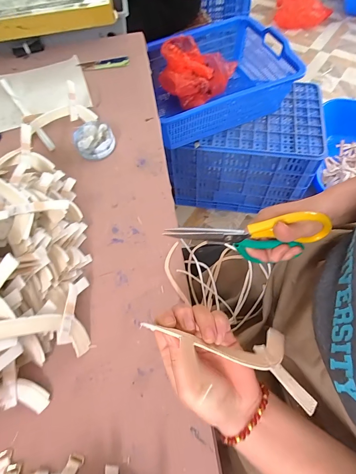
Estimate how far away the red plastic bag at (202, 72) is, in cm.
94.2
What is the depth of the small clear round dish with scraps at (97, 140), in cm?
49.0
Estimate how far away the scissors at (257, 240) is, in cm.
31.6
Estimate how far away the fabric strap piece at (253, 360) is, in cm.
25.7
